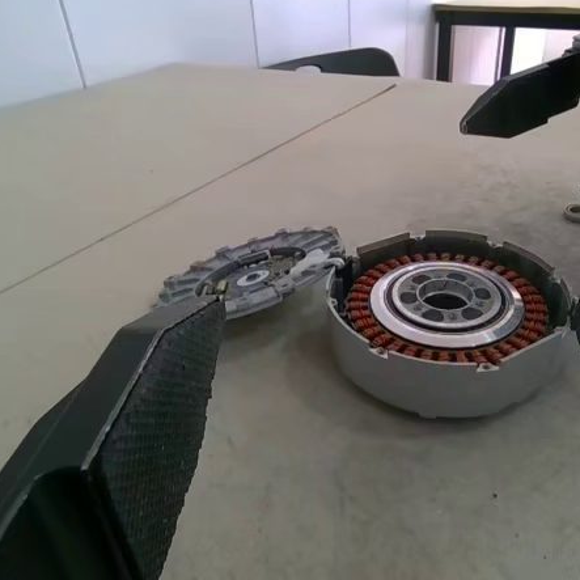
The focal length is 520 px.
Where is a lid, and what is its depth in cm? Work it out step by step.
Pixel: (257, 272)
Edge pixels: (156, 304), (341, 249)
Apparent size = √((341 - 156)² + (304 - 249)²) = 193 px
Real size ≈ 8.7 cm
Distance from the camera = focal length × real size / apparent size = 520 × 8.7 / 193 = 23.4 cm
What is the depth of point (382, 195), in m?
0.35
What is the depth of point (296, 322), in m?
0.23
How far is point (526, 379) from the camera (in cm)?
17.6
